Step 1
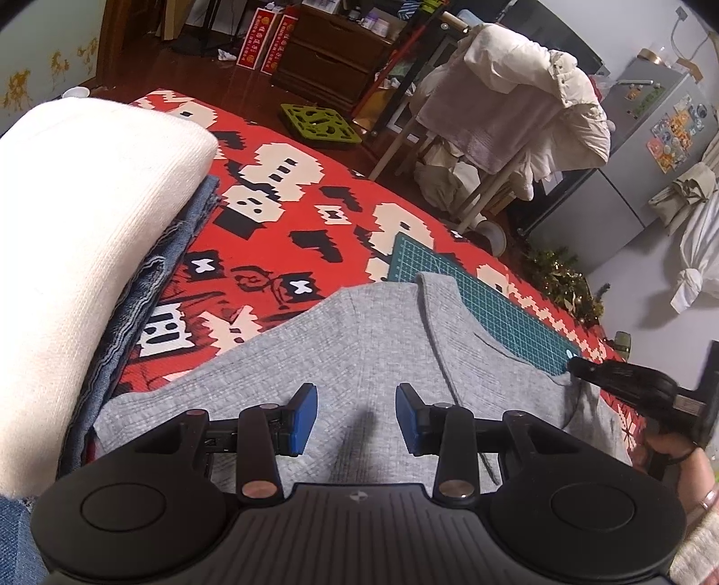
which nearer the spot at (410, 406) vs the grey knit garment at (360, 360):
The spot at (410, 406)
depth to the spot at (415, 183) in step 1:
1416 mm
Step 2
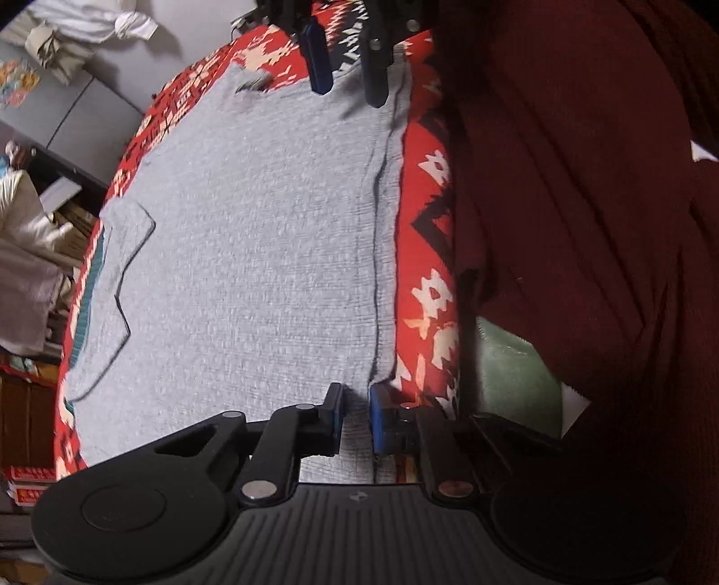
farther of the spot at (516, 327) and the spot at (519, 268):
The spot at (516, 327)
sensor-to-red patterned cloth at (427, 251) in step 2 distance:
176 mm
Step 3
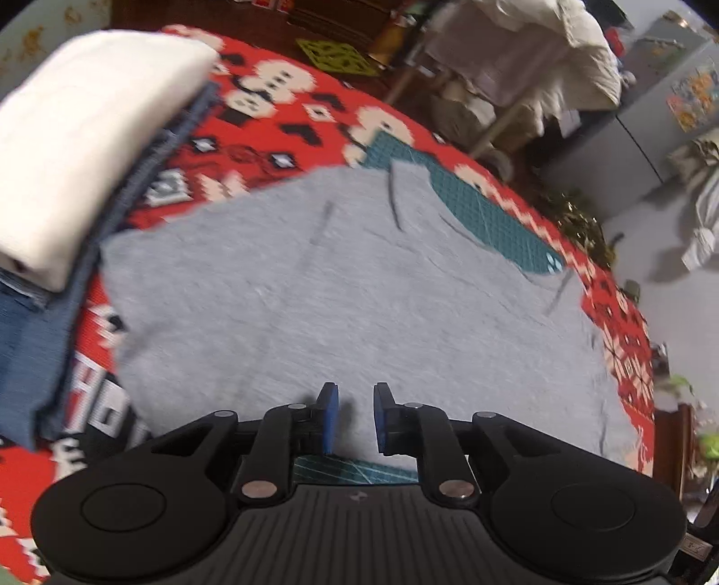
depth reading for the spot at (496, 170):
1177 mm
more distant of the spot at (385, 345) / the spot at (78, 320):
The spot at (385, 345)
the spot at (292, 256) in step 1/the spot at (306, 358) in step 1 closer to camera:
The spot at (306, 358) in step 1
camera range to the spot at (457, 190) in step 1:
1386 mm
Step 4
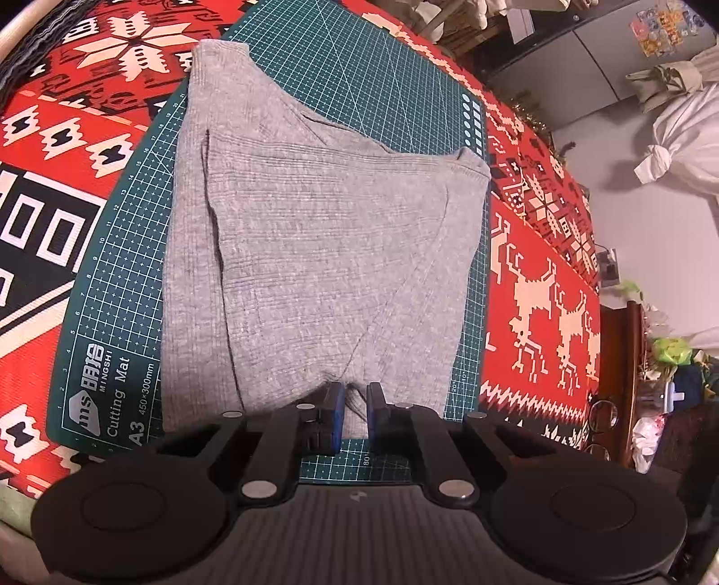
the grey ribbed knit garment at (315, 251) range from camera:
187 mm
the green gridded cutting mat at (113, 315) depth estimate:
139 mm
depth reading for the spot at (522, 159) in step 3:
1542 mm
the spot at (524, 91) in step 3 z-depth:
734 mm
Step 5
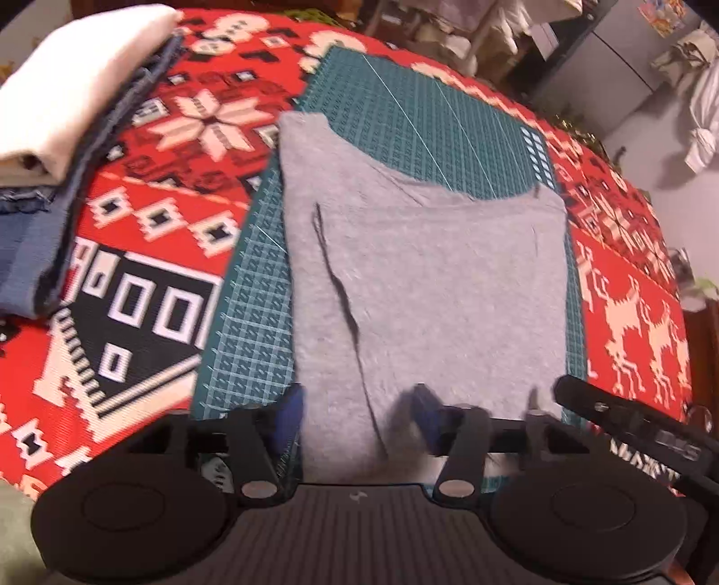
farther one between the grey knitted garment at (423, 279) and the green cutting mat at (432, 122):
The green cutting mat
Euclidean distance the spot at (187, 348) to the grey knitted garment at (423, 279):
145 mm
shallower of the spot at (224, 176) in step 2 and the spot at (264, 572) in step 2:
The spot at (264, 572) in step 2
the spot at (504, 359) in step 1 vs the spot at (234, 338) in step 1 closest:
The spot at (234, 338) in step 1
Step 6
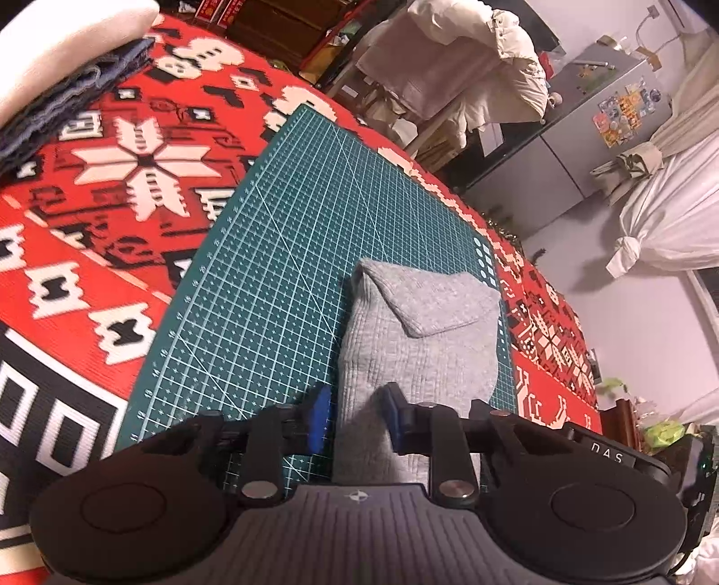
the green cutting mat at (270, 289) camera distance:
183 mm
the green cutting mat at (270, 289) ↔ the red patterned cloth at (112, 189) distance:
113 mm
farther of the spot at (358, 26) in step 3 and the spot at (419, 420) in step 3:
The spot at (358, 26) in step 3
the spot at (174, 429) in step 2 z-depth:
216 mm
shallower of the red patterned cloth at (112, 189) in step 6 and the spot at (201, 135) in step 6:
The red patterned cloth at (112, 189) in step 6
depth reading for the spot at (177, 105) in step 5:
216 mm
